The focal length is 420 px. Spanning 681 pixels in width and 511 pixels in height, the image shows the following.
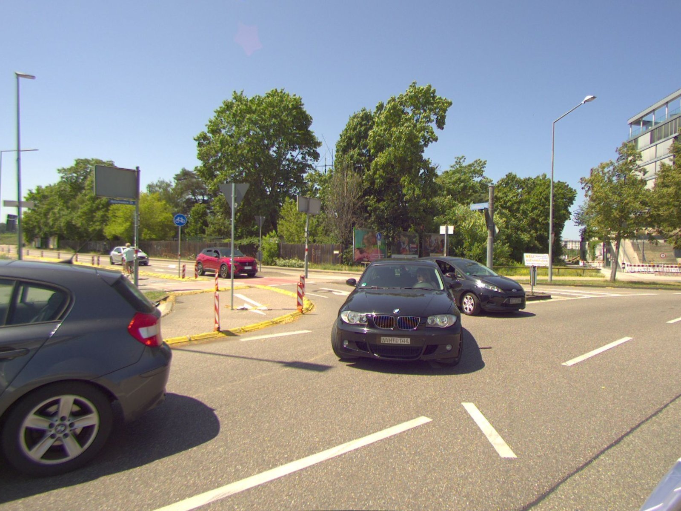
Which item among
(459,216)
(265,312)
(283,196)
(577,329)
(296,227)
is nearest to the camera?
(577,329)

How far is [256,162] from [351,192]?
2258 centimetres

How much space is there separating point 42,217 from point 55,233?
410 cm

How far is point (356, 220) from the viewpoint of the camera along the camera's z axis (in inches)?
1361

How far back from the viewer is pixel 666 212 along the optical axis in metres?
25.3

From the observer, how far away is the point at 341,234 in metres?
35.1

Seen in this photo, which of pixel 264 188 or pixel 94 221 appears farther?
pixel 94 221

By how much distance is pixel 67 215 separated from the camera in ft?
219

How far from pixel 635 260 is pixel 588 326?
54487 millimetres

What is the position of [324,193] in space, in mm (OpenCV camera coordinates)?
(-1413, -5518, 39171)

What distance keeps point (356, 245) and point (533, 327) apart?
86.0ft

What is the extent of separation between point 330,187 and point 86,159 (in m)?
54.0

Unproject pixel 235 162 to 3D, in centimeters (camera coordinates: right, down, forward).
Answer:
(-1207, -1023, 4880)

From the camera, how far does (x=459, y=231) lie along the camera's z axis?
1699 inches

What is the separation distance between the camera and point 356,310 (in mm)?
5604

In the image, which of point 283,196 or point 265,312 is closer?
point 265,312

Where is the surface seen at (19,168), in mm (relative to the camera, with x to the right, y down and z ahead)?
(-13152, -3438, 17673)

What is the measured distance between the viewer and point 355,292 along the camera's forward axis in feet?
21.0

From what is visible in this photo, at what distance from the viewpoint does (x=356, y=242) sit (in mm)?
34639

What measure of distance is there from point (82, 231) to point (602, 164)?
70.0 metres

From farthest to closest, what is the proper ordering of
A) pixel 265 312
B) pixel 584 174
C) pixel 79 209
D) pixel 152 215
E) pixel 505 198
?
1. pixel 505 198
2. pixel 79 209
3. pixel 152 215
4. pixel 584 174
5. pixel 265 312

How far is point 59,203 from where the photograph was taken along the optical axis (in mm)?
69338
